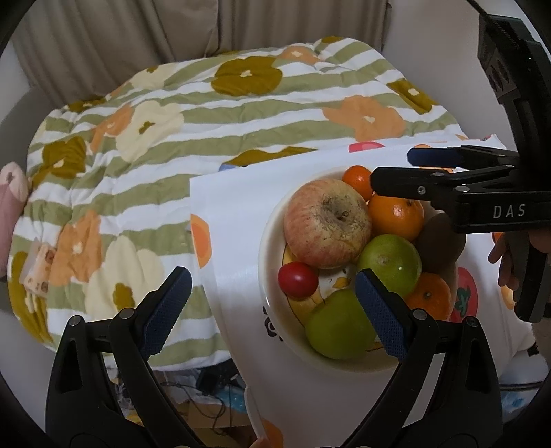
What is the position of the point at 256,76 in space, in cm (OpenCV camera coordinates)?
(-6.4, -48.4, 65.1)

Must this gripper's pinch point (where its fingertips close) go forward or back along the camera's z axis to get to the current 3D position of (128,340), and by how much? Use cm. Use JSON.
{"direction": "back", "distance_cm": 8.0}

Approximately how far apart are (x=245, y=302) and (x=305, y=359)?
7.5 centimetres

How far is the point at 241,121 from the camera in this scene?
583 mm

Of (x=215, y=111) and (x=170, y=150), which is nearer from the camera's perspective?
(x=170, y=150)

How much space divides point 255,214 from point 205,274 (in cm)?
8.0

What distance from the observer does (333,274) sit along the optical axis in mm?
184

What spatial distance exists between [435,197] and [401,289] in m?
0.072

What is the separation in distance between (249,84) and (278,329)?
0.735 metres

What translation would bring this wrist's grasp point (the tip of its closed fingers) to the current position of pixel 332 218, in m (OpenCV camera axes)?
(0.041, -0.030, 0.013)

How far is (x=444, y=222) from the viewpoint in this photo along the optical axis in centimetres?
14.7

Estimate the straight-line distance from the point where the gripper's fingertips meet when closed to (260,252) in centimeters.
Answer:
3.9

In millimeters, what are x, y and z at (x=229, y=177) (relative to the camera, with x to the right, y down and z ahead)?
(-56, -42, 259)

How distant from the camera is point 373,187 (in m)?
0.129

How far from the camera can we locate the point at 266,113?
58.5 cm

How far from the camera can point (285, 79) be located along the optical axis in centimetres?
62.4

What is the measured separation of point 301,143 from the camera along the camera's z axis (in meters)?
0.527

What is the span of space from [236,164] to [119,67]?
993 millimetres

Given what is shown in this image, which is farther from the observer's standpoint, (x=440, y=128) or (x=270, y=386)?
(x=440, y=128)

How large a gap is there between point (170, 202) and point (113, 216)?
18.7 centimetres

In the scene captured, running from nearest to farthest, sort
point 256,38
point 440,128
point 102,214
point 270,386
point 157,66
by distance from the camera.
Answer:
point 270,386, point 102,214, point 440,128, point 157,66, point 256,38

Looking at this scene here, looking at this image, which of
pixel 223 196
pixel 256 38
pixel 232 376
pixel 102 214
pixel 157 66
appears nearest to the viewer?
pixel 223 196

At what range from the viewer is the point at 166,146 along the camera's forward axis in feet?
1.726

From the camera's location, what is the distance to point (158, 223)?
43.4 centimetres

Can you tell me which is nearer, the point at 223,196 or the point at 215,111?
the point at 223,196

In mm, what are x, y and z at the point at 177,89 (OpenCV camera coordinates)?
(-366, -464, 650)

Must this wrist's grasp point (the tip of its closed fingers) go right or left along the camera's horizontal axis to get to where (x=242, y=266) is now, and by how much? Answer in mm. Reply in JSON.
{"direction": "left", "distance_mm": 29}
